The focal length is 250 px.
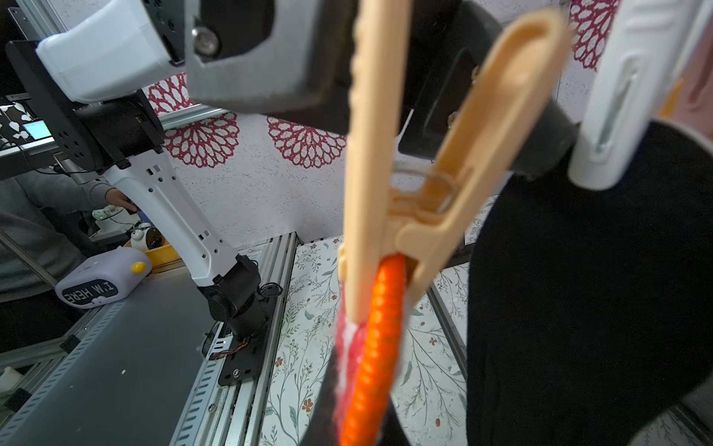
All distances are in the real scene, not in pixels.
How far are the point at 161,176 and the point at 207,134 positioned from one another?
0.342m

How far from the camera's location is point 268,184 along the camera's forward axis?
69.7cm

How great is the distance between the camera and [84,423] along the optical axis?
0.419 m

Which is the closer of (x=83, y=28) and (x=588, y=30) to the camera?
(x=83, y=28)

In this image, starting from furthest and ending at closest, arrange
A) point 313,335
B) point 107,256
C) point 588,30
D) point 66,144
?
point 107,256
point 588,30
point 313,335
point 66,144

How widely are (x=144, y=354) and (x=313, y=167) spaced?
1.757 feet

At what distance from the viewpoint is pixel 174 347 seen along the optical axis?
510 millimetres

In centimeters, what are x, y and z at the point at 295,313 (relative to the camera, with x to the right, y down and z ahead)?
(-12.0, 18.0, 50.7)

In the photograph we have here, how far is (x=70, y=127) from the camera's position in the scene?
0.263m

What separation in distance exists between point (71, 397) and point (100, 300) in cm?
29.1

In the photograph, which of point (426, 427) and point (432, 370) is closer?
point (426, 427)

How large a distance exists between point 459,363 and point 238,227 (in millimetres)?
659

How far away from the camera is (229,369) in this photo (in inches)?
16.73

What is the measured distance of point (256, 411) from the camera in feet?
1.215

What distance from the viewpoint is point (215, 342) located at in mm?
492

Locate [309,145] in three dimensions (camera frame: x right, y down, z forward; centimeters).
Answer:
(-11.8, -17.9, 65.8)

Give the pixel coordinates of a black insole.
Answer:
(579,290)

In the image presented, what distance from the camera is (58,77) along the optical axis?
249 millimetres
